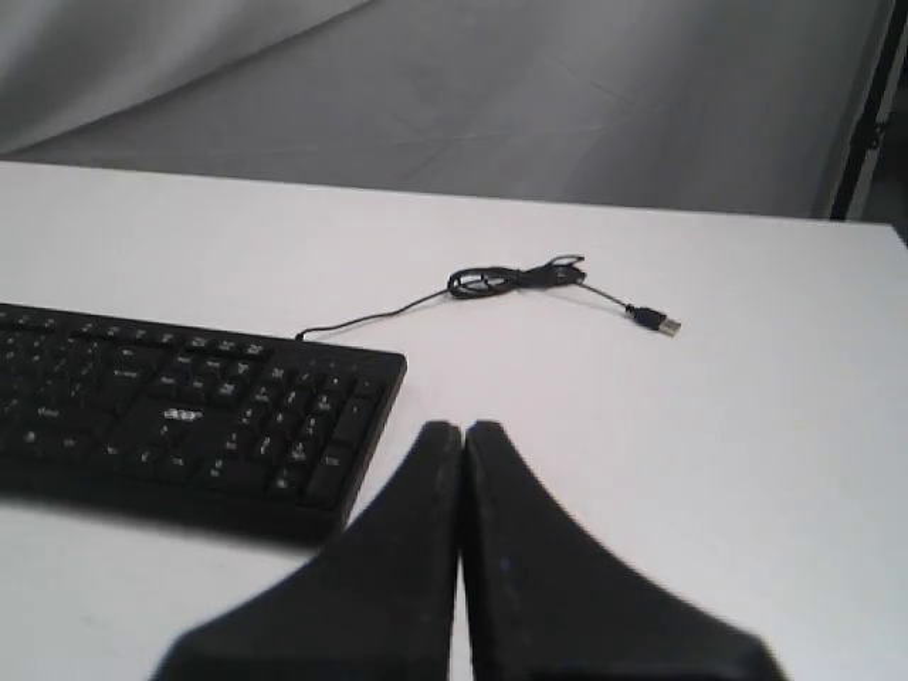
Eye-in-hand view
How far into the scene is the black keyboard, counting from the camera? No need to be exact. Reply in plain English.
Looks like 40cm.
